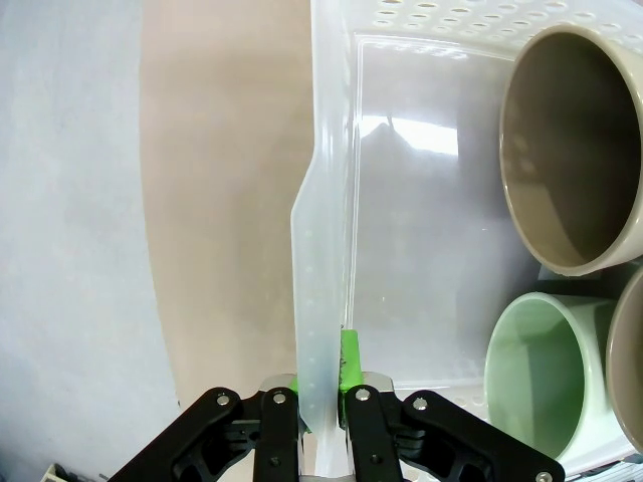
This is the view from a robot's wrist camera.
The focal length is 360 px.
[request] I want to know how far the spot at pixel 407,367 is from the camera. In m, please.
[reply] 0.209 meters
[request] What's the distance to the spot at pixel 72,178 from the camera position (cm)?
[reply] 98.9 centimeters
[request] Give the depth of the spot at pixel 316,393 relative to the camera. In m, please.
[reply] 0.115 meters
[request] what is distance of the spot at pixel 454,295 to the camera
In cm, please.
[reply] 19.0 centimeters
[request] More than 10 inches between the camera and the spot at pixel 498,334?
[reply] no
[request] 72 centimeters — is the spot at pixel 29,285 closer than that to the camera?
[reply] no
